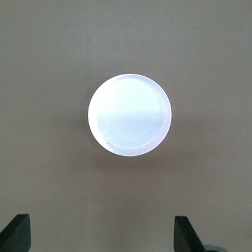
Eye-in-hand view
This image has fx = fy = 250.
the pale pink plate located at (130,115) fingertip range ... 0.412 m.
